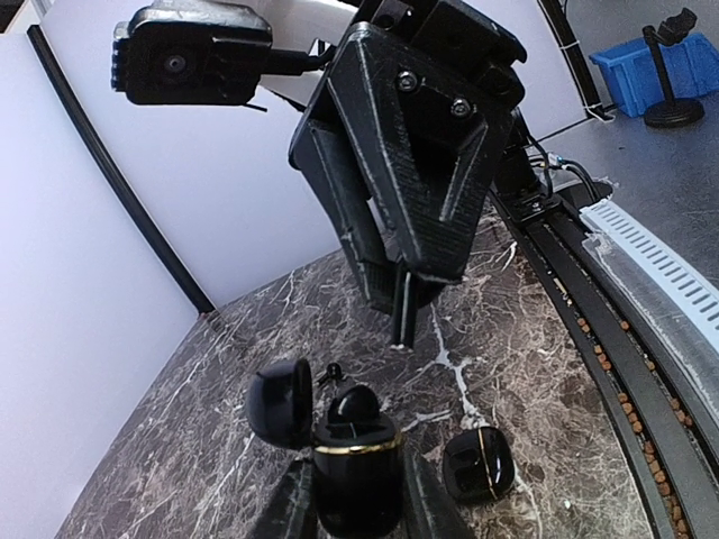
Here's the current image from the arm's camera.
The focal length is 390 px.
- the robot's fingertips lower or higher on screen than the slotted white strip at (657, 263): lower
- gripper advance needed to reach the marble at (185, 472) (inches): 7.4
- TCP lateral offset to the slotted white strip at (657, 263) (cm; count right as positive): +26.5
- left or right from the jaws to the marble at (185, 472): left
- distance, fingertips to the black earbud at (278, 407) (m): 0.033
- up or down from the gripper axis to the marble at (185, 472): down
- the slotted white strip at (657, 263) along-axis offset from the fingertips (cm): 18.2
